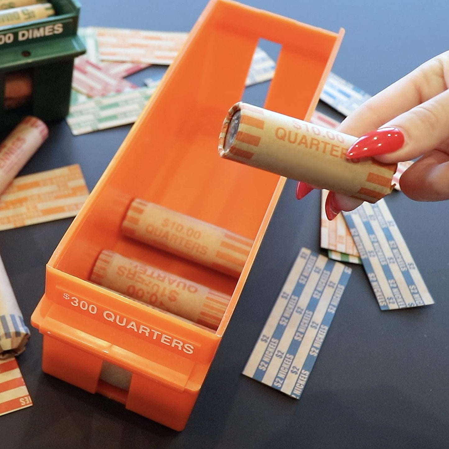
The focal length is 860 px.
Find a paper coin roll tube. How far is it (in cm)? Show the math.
Pixel: (301, 152)
Opposite edges: (223, 124), (392, 185)
Apparent size = sqrt((392 - 223)^2 + (185 - 124)^2) = 180 px
True size ≈ 7.0 cm
Distance = focal length * true size / apparent size = 860 * 7.0 / 180 = 33.4 cm
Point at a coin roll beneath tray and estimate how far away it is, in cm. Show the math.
Pixel: (160, 289)
Opposite edges: (95, 265), (223, 312)
Apparent size = sqrt((223 - 95)^2 + (312 - 265)^2) = 136 px
True size ≈ 6.4 cm
Distance = focal length * true size / apparent size = 860 * 6.4 / 136 = 40.5 cm
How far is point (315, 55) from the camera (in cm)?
50.2
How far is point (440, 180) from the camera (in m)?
0.35
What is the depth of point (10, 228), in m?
0.45
